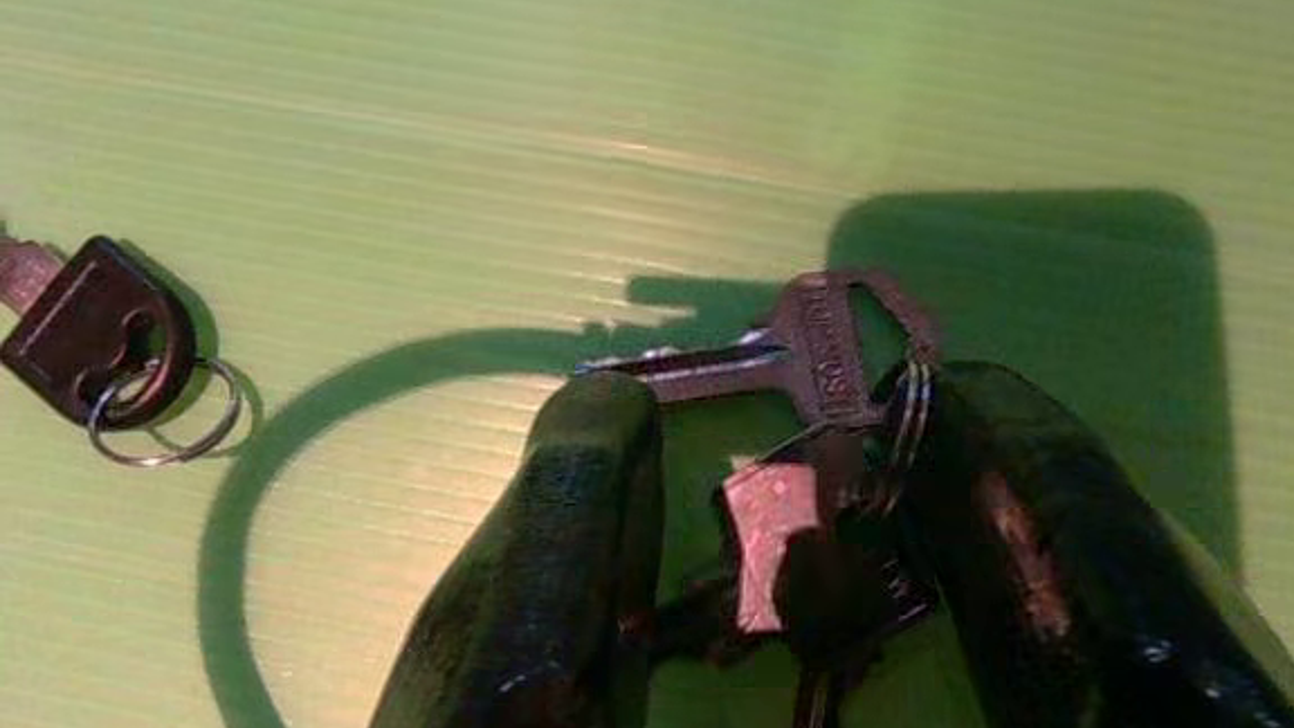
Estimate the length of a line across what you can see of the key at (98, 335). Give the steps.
True size ≈ 2.2 cm
Opposite edges: (98, 237), (98, 396)
Size in the image = 396 - 237 = 159 px
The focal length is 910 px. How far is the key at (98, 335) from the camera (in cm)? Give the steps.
Distance from the camera = focal length · true size / size in the image = 910 · 2.2 / 159 = 12.6 cm
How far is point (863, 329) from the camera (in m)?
0.111
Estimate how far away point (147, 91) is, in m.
0.129
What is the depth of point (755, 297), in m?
0.114
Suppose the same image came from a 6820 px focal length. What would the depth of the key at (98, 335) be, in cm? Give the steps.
Distance from the camera = focal length · true size / size in the image = 6820 · 2.2 / 159 = 94.4 cm
